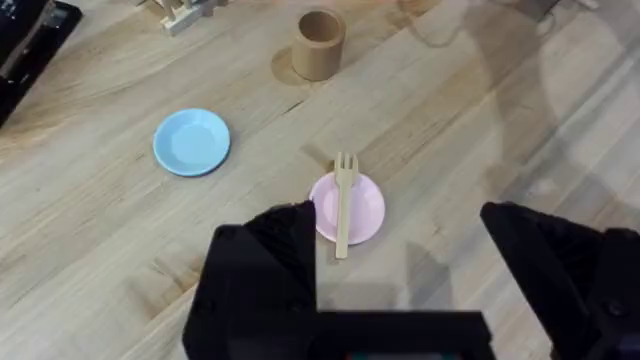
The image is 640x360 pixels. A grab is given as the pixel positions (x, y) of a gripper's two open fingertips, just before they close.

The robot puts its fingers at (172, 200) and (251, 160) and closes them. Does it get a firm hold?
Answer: No

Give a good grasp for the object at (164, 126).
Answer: [[154, 163], [231, 127]]

